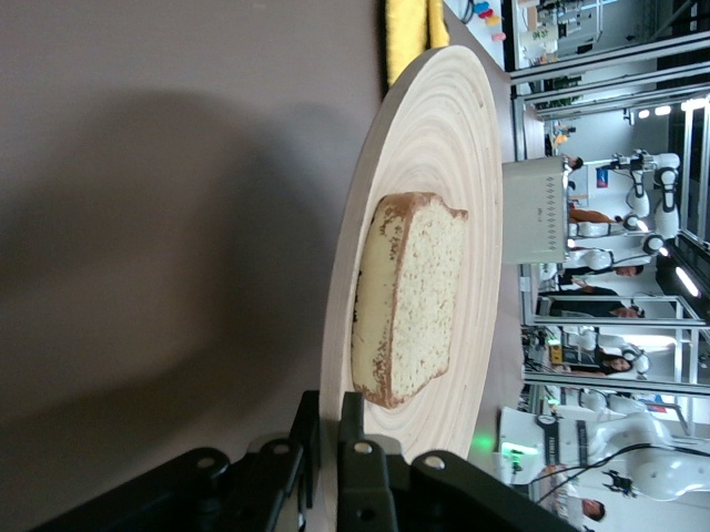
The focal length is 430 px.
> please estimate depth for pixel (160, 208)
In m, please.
Its depth is about 0.200 m.
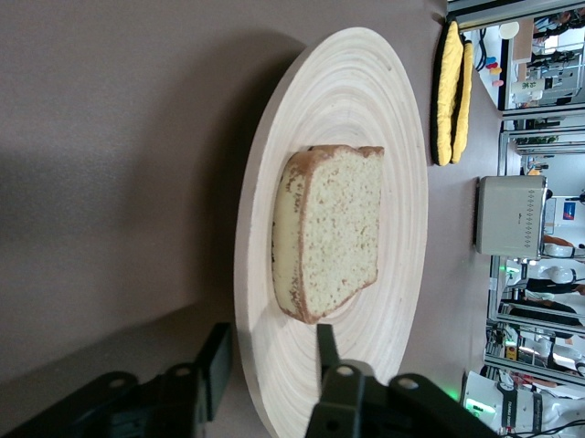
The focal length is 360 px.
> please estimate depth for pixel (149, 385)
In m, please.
Its depth is about 0.118 m.
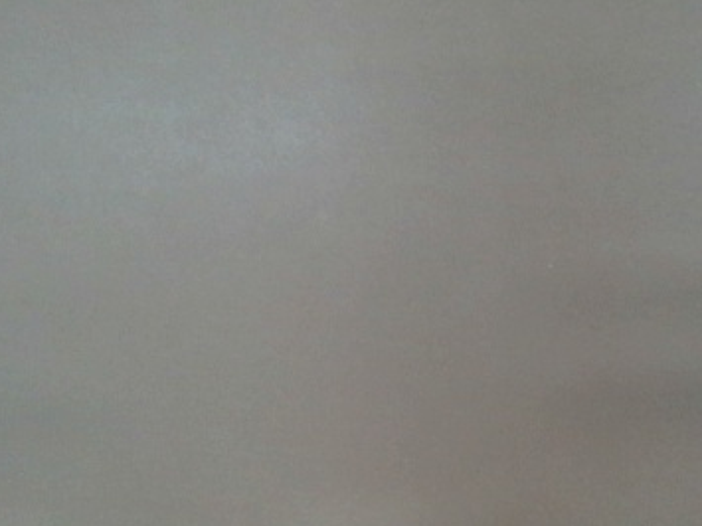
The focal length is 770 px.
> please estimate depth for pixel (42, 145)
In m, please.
Its depth is about 0.664 m.
